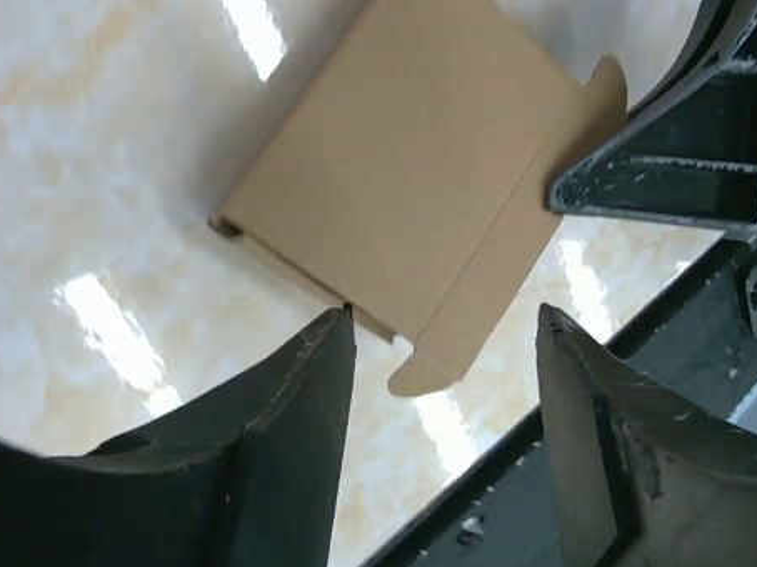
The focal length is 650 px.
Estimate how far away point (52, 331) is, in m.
0.211
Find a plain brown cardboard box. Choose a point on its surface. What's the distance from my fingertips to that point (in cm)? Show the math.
Where the fingertips would meet: pixel (442, 323), depth ≈ 14.9 cm
Plain brown cardboard box: pixel (394, 189), depth ≈ 23.5 cm
Forward = object depth − fingertip depth = 23.5 − 14.9 = 8.6 cm
Right of the fingertips ≈ -1.7 cm
Down from the fingertips ≈ -3.7 cm
Straight-line distance = √(forward² + right² + down²) = √(8.6² + (-1.7)² + (-3.7)²) = 9.5 cm
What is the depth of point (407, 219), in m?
0.238
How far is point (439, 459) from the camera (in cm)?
32.3
